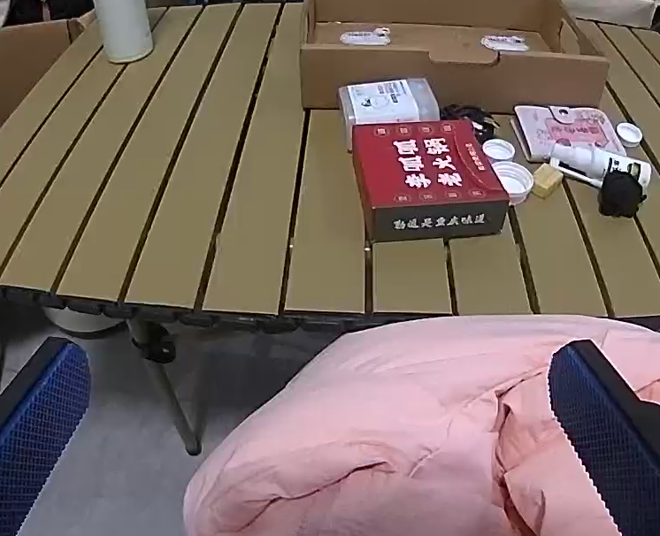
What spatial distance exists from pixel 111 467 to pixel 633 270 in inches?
30.13

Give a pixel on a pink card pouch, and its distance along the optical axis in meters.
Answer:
(564, 131), 0.472 meters

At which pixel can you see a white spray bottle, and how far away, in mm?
(600, 164), 430 mm

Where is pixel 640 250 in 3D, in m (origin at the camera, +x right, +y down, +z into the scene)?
(0.253, -0.006, 0.396)

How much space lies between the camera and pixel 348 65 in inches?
18.90

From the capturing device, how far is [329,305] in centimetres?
36.9

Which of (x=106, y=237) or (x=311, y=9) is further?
(x=311, y=9)

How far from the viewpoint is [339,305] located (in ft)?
1.210

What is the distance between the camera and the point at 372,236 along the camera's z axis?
398mm

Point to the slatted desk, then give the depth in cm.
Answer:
[162, 188], 45.3 cm

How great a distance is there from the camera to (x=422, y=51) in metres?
0.467

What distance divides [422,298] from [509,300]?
6.2cm

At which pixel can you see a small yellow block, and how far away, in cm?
[545, 179], 43.3 cm

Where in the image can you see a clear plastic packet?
(387, 100)

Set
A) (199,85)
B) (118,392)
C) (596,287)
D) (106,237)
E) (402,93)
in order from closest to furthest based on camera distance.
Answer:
1. (596,287)
2. (106,237)
3. (402,93)
4. (199,85)
5. (118,392)

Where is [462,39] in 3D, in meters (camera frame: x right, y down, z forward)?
(0.167, -0.279, 0.619)

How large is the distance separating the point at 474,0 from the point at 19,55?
0.686m

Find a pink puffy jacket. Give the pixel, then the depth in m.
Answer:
(410,471), 0.236 m

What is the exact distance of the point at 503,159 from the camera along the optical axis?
0.456 metres

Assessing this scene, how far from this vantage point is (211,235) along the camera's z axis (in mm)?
413

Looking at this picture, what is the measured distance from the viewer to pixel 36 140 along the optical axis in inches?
19.67

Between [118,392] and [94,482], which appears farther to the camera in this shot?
[118,392]
